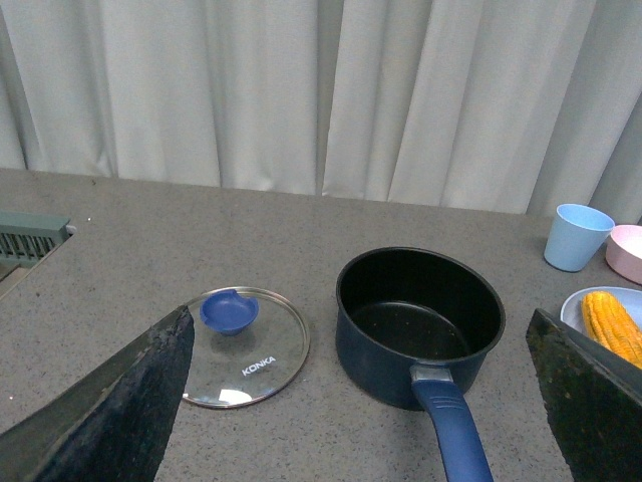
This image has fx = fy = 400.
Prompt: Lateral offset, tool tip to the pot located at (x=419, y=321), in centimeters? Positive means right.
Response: 10.9

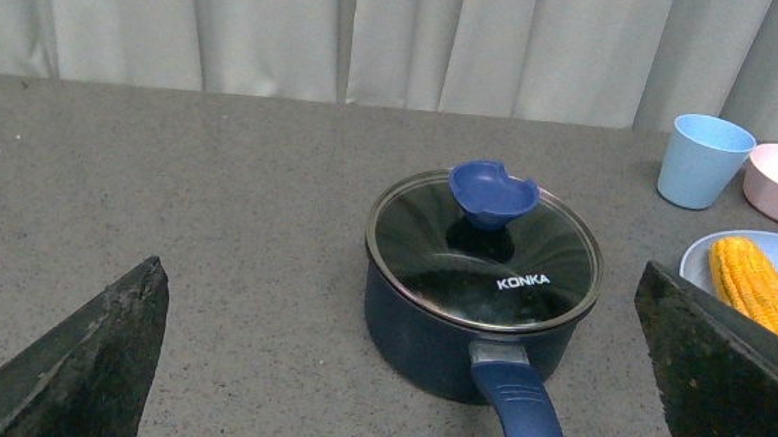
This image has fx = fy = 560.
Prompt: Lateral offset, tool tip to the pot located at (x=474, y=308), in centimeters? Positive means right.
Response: 6.9

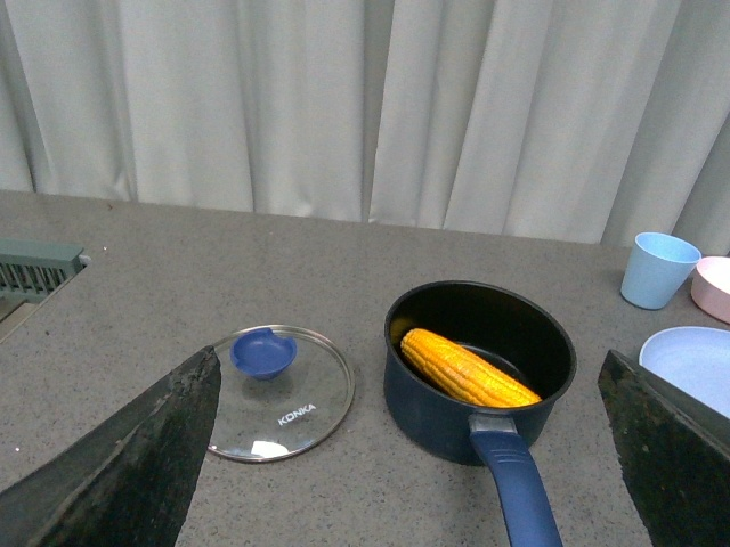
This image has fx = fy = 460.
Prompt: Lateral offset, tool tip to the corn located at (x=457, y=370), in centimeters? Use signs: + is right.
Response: 7.2

